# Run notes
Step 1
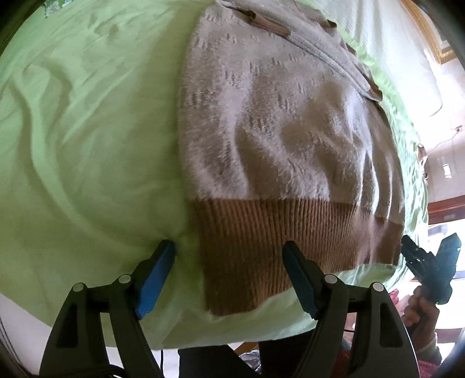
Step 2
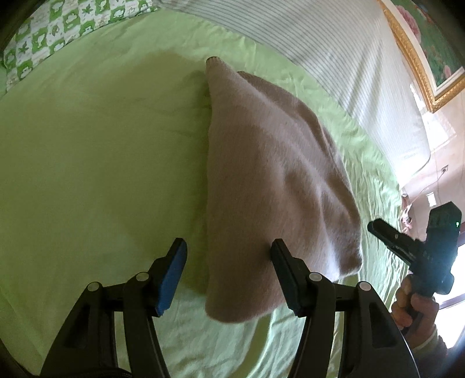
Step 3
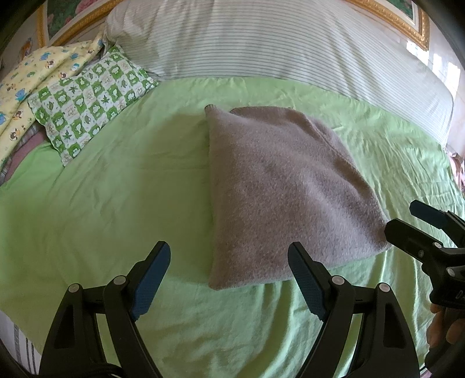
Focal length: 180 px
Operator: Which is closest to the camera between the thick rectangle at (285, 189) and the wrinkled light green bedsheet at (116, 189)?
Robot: thick rectangle
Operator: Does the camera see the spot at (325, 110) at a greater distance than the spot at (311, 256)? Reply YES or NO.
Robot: YES.
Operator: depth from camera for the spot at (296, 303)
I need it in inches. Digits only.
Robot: 6.6
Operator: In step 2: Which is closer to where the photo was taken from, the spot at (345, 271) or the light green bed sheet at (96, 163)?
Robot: light green bed sheet at (96, 163)
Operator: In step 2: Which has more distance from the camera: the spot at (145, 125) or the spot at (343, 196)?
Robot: spot at (343, 196)
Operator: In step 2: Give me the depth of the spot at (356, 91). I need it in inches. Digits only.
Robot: 14.1
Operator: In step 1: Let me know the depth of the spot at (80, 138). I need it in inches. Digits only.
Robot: 3.9
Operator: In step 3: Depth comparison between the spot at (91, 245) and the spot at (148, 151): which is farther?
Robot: spot at (148, 151)
